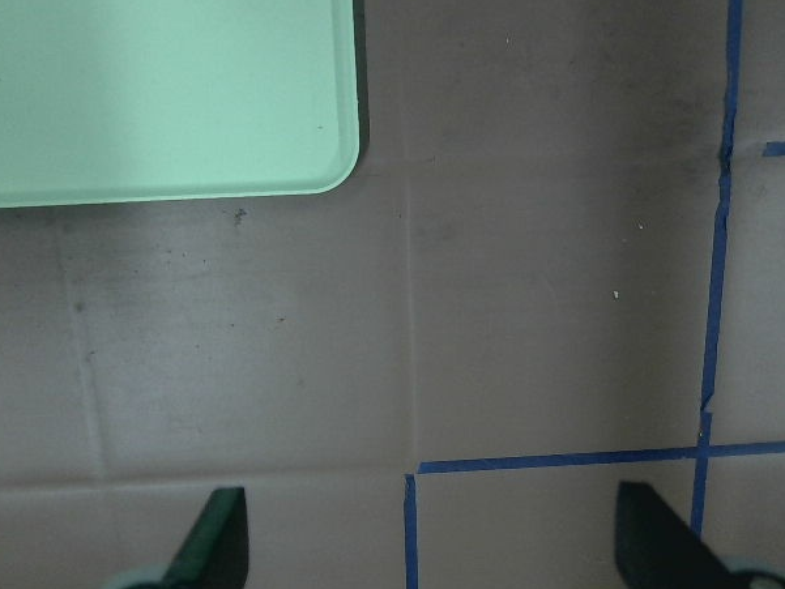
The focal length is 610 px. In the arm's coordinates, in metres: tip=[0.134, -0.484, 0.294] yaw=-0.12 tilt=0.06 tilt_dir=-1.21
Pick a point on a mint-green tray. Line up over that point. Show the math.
Mint-green tray: pixel (120, 84)
Going straight down, the gripper lands at: (391, 299)
Gap right in the picture ≈ -0.179 m
Gap up in the picture ≈ 0.156 m
Picture right, in the arm's axes = (cos(yaw), sin(yaw)) = (cos(-0.12), sin(-0.12)) = (0.993, -0.120)
Picture up, in the arm's axes = (-sin(yaw), cos(yaw)) = (0.120, 0.993)
Move = gap right * picture right + gap up * picture up = -0.179 * (0.993, -0.120) + 0.156 * (0.120, 0.993) = (-0.159, 0.176) m
New position = tip + move = (0.134, -0.484) + (-0.159, 0.176) = (-0.025, -0.308) m
Length of the move = sqrt((-0.159)^2 + 0.176^2) = 0.237 m
Lined up before moving (within 0.02 m)? 0.237 >= 0.02, so no
